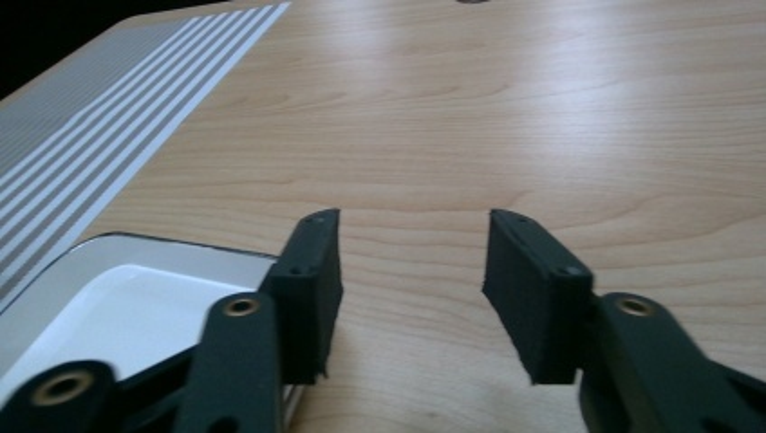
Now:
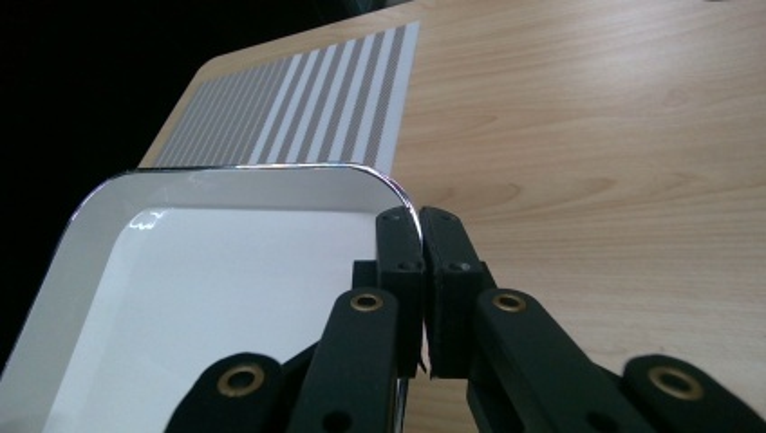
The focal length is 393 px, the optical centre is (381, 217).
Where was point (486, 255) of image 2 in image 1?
[240, 136]
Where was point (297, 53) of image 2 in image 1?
[197, 15]
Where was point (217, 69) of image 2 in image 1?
[129, 26]
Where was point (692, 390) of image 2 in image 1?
on the gripper
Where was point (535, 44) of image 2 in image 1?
[348, 20]
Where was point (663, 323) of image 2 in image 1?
[320, 169]
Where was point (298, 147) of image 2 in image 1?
[158, 75]
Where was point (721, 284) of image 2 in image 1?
[366, 147]
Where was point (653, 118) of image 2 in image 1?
[387, 62]
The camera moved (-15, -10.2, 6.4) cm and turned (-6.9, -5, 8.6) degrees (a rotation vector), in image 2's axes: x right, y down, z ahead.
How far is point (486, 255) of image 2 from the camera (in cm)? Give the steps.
Match in image 1: (240, 136)
Lens distortion: small
With the camera's turn undone = (240, 136) rotated by (6.9, 5, -8.6) degrees = (260, 108)
Disparity in x = 260 − 486 = -226 px
Pixels from centre = 260 − 381 = -121 px
Depth = (focal length × move right − pixels from centre × move ahead) ÷ disparity = (393 × (-15) − (-121) × 6.4) ÷ (-226) = (-5895 − (-774.4)) ÷ (-226) = -5120.6 ÷ (-226) = 22.7 cm
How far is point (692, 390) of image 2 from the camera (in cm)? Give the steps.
Match in image 1: it moves with the camera, so can't triangulate
Depth by eye ≈ 5.3 cm
